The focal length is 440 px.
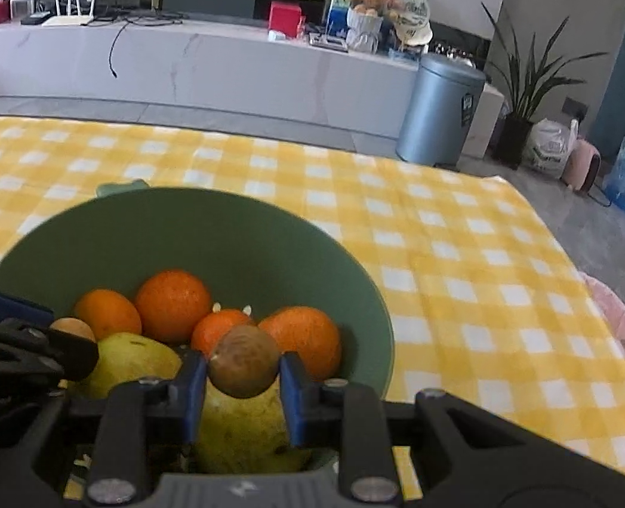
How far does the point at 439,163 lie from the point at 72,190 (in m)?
1.406

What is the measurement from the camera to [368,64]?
156.0 cm

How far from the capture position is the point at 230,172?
45.2 cm

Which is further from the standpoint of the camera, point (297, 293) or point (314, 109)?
point (314, 109)

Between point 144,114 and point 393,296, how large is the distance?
1.433 meters

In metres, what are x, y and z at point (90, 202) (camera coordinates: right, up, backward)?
(-0.126, 0.030, -0.233)

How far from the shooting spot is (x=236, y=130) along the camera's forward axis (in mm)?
1517

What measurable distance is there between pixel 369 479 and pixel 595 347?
1.310ft

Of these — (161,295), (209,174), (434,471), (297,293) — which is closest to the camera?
(434,471)

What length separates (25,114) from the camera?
1356 millimetres

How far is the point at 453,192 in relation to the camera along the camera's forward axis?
0.529m

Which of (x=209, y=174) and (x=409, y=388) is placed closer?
(x=409, y=388)

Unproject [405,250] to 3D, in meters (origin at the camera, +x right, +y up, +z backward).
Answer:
(0.086, 0.003, -0.408)

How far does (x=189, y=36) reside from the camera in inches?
56.98

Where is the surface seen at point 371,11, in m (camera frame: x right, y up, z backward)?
(0.262, 0.958, -1.587)

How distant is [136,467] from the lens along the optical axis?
0.195 ft

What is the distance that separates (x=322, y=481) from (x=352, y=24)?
1814 mm

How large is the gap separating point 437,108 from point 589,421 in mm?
1345

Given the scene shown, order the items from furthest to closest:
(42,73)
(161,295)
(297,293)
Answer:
1. (42,73)
2. (297,293)
3. (161,295)

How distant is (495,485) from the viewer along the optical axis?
58mm

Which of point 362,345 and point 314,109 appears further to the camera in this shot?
point 314,109

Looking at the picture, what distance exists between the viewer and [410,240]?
0.422 metres

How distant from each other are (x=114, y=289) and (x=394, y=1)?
69.80 inches
